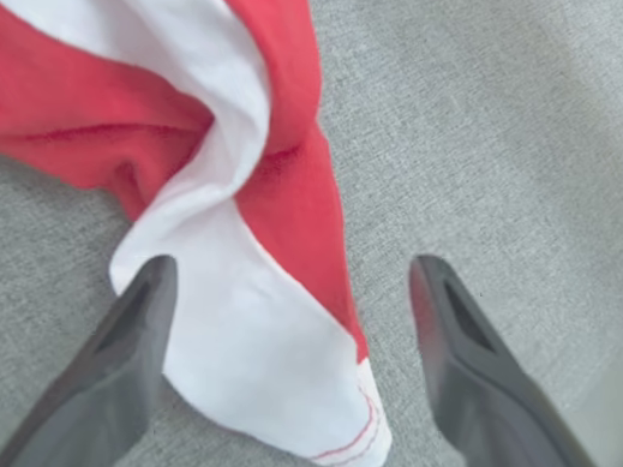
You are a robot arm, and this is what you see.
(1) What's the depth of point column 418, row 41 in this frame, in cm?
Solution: 23.2
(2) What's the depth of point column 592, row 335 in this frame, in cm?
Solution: 21.6
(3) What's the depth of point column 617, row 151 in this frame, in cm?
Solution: 26.9
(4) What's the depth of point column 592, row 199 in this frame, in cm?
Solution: 24.8
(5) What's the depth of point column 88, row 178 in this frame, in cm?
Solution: 13.8
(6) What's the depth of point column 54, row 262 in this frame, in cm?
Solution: 13.8
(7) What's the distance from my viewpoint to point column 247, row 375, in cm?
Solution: 14.4
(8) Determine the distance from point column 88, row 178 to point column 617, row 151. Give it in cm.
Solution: 23.3
